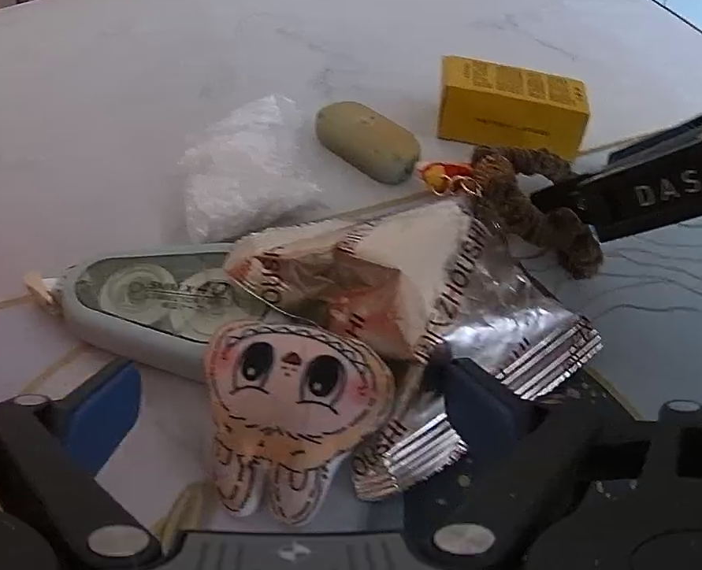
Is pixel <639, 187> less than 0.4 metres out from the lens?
Yes

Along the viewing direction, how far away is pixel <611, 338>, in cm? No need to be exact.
Close to 21 centimetres.

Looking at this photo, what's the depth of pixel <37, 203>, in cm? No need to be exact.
Its depth is about 23 centimetres.

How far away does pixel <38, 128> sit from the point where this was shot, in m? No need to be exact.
Close to 0.27 metres.

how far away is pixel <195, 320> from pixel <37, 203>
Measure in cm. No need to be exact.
I get 11 centimetres.

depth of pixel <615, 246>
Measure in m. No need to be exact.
Pixel <615, 246> sits about 0.24 metres away.

